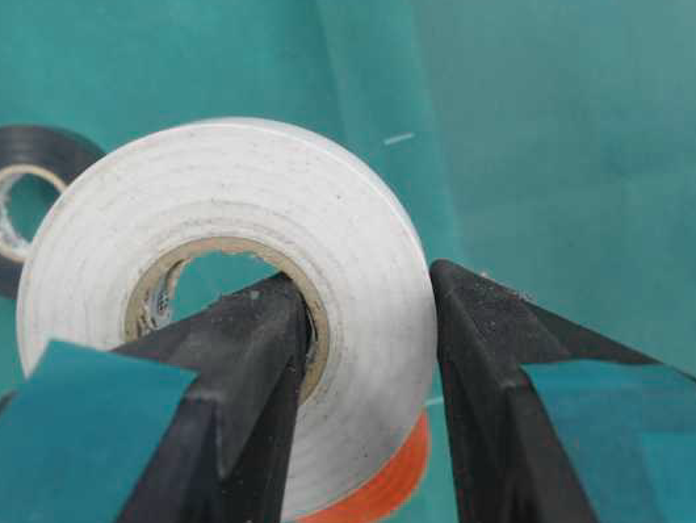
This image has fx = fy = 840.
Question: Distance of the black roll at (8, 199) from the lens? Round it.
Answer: 0.34 m.

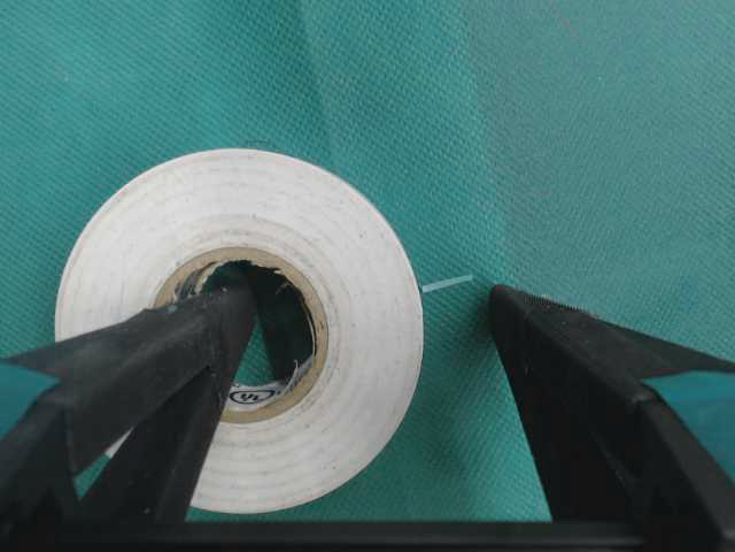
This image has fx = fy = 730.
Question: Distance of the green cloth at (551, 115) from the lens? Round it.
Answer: 0.17 m.

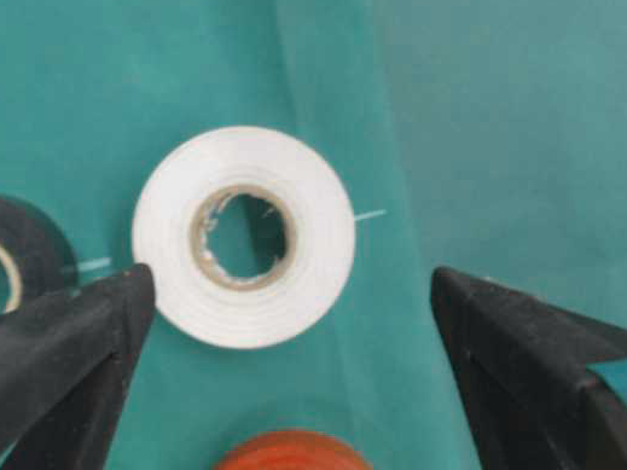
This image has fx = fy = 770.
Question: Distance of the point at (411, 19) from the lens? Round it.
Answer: 0.29 m.

